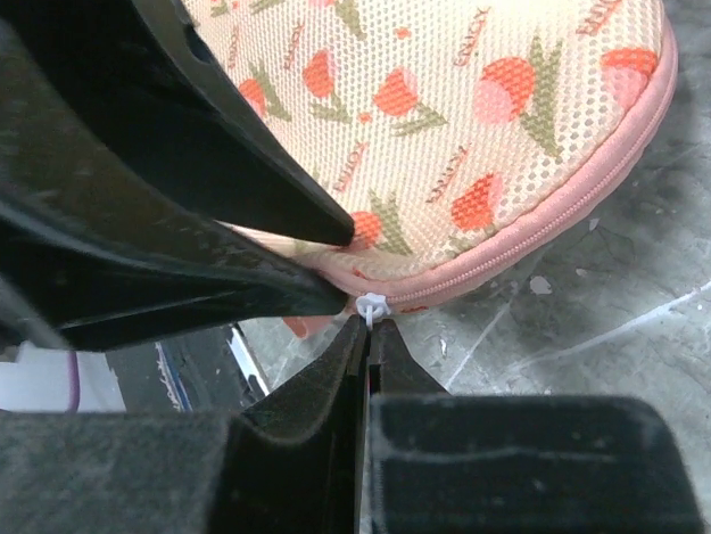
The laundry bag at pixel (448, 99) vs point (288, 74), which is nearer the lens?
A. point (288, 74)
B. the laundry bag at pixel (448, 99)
B. the laundry bag at pixel (448, 99)
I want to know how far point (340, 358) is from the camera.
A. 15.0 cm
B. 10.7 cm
B. 10.7 cm
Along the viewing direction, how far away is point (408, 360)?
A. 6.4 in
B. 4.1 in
B. 4.1 in
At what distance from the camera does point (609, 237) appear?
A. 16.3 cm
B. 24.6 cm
A. 16.3 cm
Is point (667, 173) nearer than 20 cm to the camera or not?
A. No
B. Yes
B. Yes
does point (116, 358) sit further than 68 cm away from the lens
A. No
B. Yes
A. No
